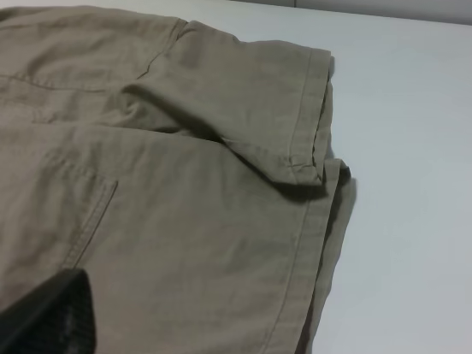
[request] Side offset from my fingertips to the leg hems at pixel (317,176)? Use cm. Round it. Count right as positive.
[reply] 4
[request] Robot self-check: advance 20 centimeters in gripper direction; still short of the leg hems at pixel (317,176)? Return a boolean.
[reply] True
